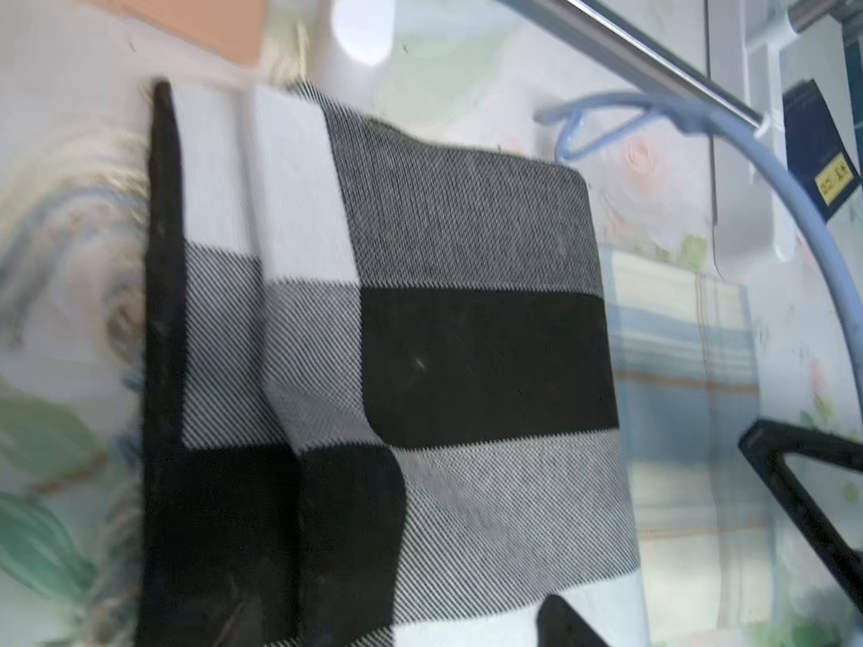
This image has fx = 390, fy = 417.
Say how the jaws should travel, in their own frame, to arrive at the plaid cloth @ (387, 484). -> left 0.4 centimeters, then down 2.4 centimeters, then forward 6.7 centimeters
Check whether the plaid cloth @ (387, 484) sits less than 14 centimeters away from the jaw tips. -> yep
